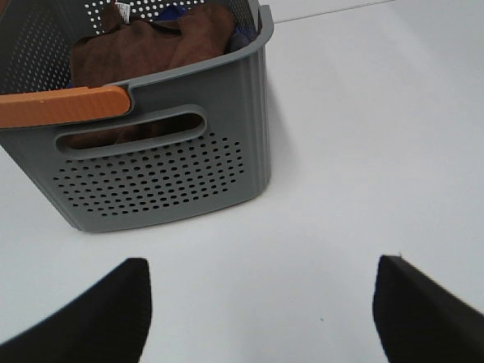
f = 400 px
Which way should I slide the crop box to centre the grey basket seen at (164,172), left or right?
left
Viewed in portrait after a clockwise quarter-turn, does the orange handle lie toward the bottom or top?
top
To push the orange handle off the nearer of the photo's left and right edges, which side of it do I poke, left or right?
right
